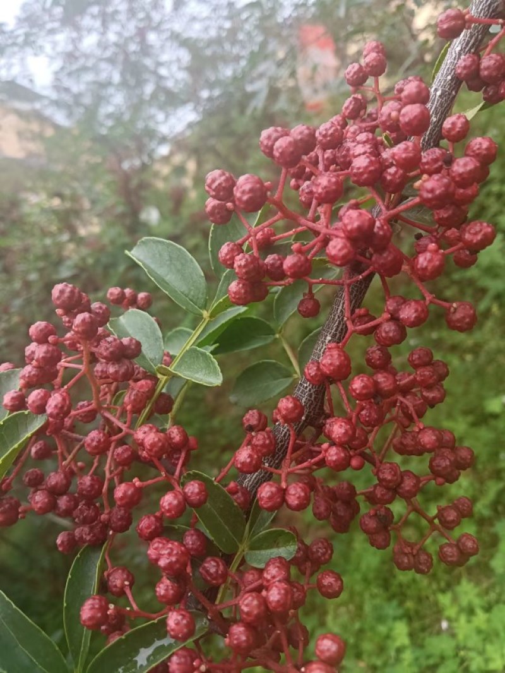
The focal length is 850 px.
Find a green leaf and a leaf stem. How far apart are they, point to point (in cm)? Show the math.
Green leaf: at (219, 514), depth: about 23.3 cm
Leaf stem: at (174, 362), depth: about 24.3 cm
Offset across the image: about 4.3 cm
Depth offset = 24.3 - 23.3 = 1.0 cm
Straight-line distance = sqrt(offset across the image^2 + depth offset^2) = sqrt(4.3^2 + 1.0^2) = 4.4 cm
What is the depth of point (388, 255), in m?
0.214
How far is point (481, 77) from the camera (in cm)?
22.3
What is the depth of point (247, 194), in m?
0.219
